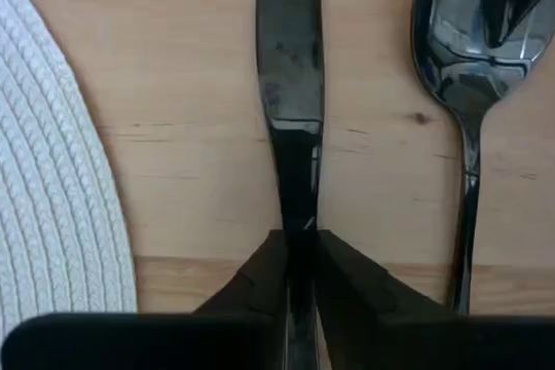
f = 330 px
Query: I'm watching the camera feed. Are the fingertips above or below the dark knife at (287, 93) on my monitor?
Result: below
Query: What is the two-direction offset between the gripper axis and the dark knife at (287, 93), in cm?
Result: left: 0.4 / up: 4.7
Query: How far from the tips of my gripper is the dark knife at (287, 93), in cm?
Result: 4.8
